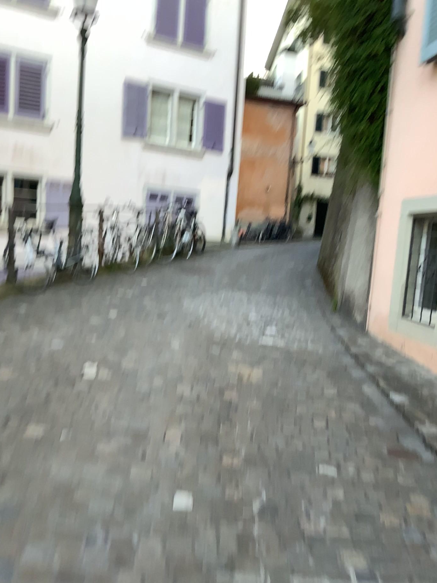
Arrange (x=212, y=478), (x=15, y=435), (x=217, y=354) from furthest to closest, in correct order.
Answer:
(x=217, y=354)
(x=15, y=435)
(x=212, y=478)

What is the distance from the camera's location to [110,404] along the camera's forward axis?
9.75 ft

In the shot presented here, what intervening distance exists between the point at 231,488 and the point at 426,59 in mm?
3827

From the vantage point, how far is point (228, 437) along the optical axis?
2.75 m

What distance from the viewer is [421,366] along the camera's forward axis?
4.14m

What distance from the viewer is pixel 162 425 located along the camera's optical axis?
110 inches

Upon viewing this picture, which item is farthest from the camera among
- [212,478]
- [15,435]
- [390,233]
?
[390,233]

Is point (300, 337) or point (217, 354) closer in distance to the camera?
point (217, 354)

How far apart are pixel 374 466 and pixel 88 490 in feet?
4.66

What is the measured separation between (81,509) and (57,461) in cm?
37

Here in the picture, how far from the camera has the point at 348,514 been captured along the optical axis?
2.18 metres

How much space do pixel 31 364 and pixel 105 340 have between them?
0.78 metres

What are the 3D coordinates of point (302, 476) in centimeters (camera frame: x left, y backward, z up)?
(-40, -244, -88)

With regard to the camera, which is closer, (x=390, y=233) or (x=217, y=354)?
(x=217, y=354)

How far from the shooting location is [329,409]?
325cm

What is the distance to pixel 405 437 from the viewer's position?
296cm

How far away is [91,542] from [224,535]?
1.62ft

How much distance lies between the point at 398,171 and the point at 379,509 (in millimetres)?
3358

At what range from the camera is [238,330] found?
15.8 ft

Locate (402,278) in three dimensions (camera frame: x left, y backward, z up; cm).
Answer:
(-170, -467, 12)

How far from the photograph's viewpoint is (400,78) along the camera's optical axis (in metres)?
4.59

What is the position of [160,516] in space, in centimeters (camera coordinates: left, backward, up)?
(23, -201, -89)
